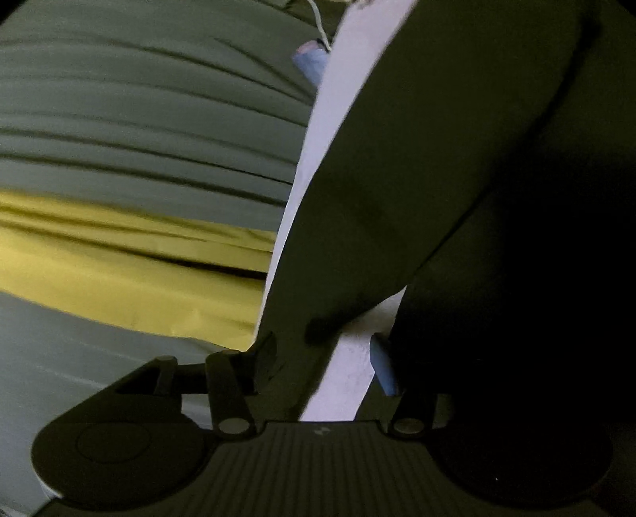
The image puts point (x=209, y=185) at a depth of 808 mm.
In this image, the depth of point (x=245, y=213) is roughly 868 mm.
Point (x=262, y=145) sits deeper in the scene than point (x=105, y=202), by 199 mm.
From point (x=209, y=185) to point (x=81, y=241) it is 446 mm.
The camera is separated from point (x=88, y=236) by 660 mm.
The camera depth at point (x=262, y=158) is 873 mm.
